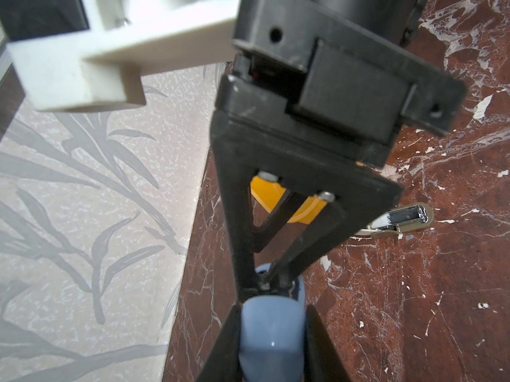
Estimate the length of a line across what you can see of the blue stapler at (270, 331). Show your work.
Physical span ≈ 2.3 cm
Opposite edges: (241, 331), (304, 333)
Apparent span = √((304 - 241)² + (333 - 331)²) = 63 px
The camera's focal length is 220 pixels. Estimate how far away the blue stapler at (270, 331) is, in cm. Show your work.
Depth = focal length · physical span / apparent span = 220 · 2.3 / 63 = 8.0 cm
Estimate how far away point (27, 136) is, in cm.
38.6
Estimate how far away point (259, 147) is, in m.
0.064
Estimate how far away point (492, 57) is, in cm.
24.5
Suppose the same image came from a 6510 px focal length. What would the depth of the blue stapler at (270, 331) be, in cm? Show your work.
Depth = focal length · physical span / apparent span = 6510 · 2.3 / 63 = 237.7 cm
